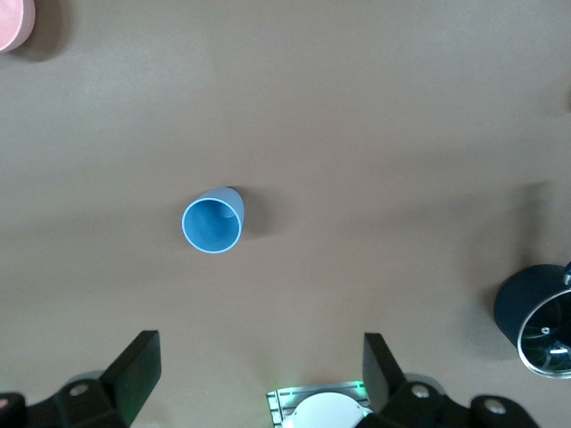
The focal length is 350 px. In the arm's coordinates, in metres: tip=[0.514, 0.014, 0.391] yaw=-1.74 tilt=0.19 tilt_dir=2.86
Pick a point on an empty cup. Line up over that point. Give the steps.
Empty cup: pixel (212, 222)
Going straight down, the gripper lands at: (283, 178)
Offset right in the picture ≈ -0.107 m
Offset up in the picture ≈ -0.060 m
Picture right, in the arm's axes = (cos(yaw), sin(yaw)) = (cos(-1.74), sin(-1.74)) = (-0.168, -0.986)
Picture up, in the arm's axes = (-sin(yaw), cos(yaw)) = (0.986, -0.168)
Move = offset right × picture right + offset up × picture up = -0.107 × (-0.168, -0.986) + (-0.060) × (0.986, -0.168) = (-0.041, 0.116) m
New position = tip + move = (0.514, 0.014) + (-0.041, 0.116) = (0.473, 0.130) m
Distance to move = √((-0.041)² + 0.116²) = 0.123 m
Lined up before the move (within 0.02 m)? 0.123 ≥ 0.02, so no
